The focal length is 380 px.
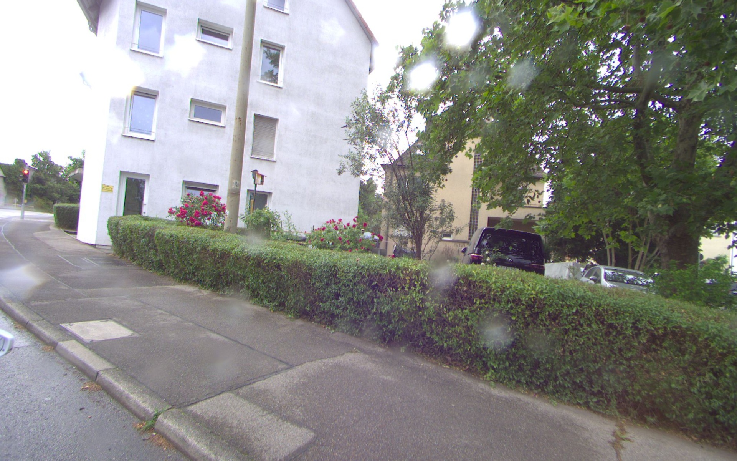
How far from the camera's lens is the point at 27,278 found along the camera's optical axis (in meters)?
6.67

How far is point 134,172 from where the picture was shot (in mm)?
12435

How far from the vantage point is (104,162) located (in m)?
12.1

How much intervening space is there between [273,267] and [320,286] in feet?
3.49

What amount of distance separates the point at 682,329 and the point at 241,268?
5786mm

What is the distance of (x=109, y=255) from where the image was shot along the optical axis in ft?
35.9

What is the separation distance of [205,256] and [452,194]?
2170 cm

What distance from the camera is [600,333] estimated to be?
3381 millimetres

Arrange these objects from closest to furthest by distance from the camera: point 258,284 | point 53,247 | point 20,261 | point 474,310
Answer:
point 474,310 < point 258,284 < point 20,261 < point 53,247

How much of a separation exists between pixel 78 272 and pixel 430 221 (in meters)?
7.14

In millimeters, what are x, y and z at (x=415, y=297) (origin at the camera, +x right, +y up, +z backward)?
(521, -624, -4338)

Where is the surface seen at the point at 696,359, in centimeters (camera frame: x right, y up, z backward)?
(260, -91, -302)

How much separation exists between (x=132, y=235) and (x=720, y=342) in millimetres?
10651

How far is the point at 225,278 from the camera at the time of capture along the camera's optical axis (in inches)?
267

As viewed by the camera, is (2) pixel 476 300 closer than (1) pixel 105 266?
Yes

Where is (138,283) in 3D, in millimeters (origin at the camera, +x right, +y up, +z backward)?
(-4443, -781, -7262)

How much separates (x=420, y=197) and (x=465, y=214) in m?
20.2

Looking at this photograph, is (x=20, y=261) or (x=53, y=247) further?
(x=53, y=247)

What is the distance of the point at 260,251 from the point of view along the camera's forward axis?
6.16 m

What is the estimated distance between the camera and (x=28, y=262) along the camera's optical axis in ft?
27.0

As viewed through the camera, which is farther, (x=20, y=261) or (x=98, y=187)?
(x=98, y=187)

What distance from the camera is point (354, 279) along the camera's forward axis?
4.92 meters

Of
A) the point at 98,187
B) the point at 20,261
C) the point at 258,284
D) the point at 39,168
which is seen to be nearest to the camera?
the point at 258,284
